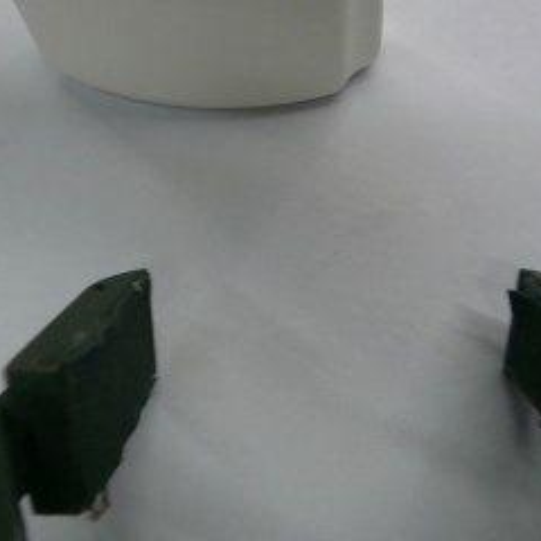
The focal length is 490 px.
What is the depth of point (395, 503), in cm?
9.4
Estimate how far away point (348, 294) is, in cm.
11.3
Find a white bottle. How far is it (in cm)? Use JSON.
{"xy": [190, 52], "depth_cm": 12.1}
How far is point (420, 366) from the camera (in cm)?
10.5
